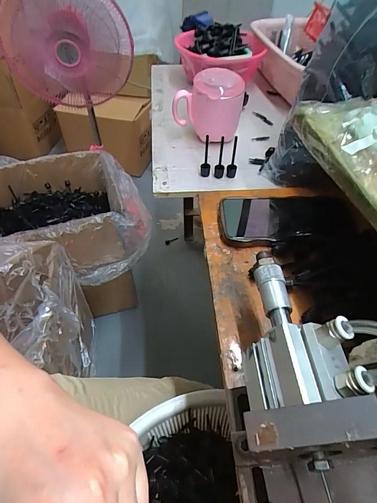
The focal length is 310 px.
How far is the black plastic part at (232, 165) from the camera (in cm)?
45.8
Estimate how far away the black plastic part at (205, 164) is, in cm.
45.9
